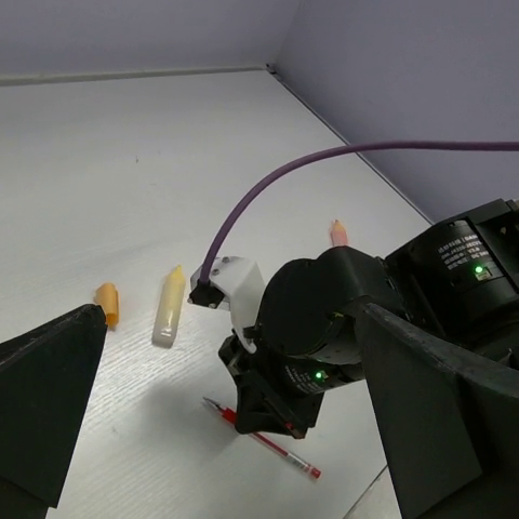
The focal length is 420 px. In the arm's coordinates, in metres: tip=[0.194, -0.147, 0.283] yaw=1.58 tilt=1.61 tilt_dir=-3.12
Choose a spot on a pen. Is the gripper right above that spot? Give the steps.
Pen: at (226, 413)
Going straight down, the gripper lands at: (119, 496)
Gap right in the picture: about 0.091 m
Gap up in the picture: about 0.081 m
Picture right, in the arm's axes = (cos(yaw), sin(yaw)) = (cos(1.58), sin(1.58)) = (-0.009, 1.000)
Picture up, in the arm's axes = (-sin(yaw), cos(yaw)) = (-1.000, -0.009)
Move = gap right * picture right + gap up * picture up = 0.091 * (-0.009, 1.000) + 0.081 * (-1.000, -0.009) = (-0.082, 0.090) m
New position = tip + move = (0.194, -0.147) + (-0.082, 0.090) = (0.112, -0.057) m
Length of the move = sqrt((-0.082)^2 + 0.090^2) = 0.122 m
Lined up (within 0.02 m)? 0.122 >= 0.02, so no
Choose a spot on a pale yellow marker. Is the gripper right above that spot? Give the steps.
Pale yellow marker: at (173, 289)
Going straight down, the gripper lands at: (119, 496)
Gap right in the picture: about 0.020 m
Gap up in the picture: about 0.213 m
Picture right, in the arm's axes = (cos(yaw), sin(yaw)) = (cos(1.58), sin(1.58)) = (-0.009, 1.000)
Picture up, in the arm's axes = (-sin(yaw), cos(yaw)) = (-1.000, -0.009)
Move = gap right * picture right + gap up * picture up = 0.020 * (-0.009, 1.000) + 0.213 * (-1.000, -0.009) = (-0.213, 0.018) m
New position = tip + move = (0.194, -0.147) + (-0.213, 0.018) = (-0.019, -0.129) m
Length of the move = sqrt((-0.213)^2 + 0.018^2) = 0.214 m
Lined up (within 0.02 m)? 0.214 >= 0.02, so no
